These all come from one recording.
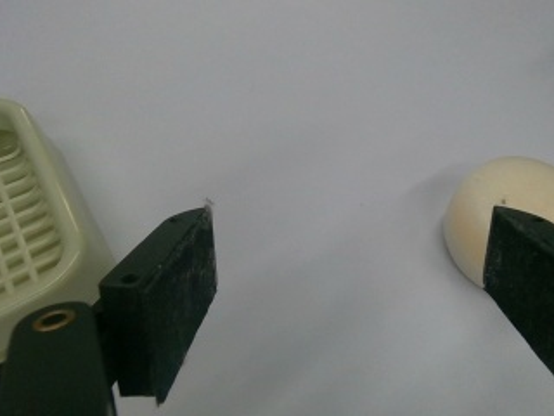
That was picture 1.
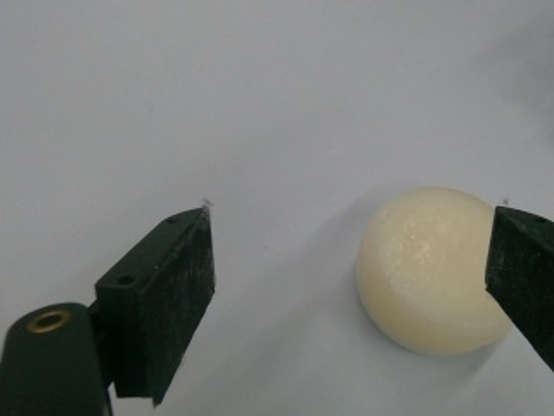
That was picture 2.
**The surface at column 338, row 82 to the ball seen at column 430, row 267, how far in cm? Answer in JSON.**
{"answer_cm": 15}

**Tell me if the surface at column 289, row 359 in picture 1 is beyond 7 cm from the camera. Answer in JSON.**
{"answer": true}

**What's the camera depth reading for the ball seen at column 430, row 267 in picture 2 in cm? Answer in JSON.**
{"answer_cm": 13}

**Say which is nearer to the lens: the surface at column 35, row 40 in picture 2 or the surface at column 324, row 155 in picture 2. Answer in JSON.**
{"answer": "surface at column 324, row 155 in picture 2"}

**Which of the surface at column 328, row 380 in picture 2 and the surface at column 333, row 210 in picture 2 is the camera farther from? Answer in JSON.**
{"answer": "surface at column 333, row 210 in picture 2"}

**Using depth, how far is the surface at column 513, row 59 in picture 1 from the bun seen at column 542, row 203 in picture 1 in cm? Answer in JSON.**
{"answer_cm": 18}

